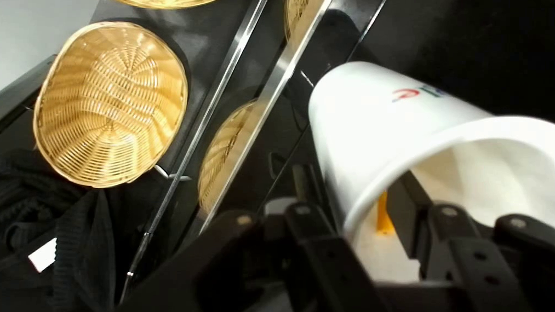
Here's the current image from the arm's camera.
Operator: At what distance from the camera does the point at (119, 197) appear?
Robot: Roughly 57.4 cm
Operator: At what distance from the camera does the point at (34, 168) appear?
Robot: Roughly 57.3 cm
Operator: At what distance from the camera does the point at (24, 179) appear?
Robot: Roughly 57.4 cm
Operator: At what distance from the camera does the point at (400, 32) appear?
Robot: Roughly 23.1 cm
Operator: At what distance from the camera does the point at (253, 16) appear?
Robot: Roughly 45.4 cm
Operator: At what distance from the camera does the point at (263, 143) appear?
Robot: Roughly 26.0 cm
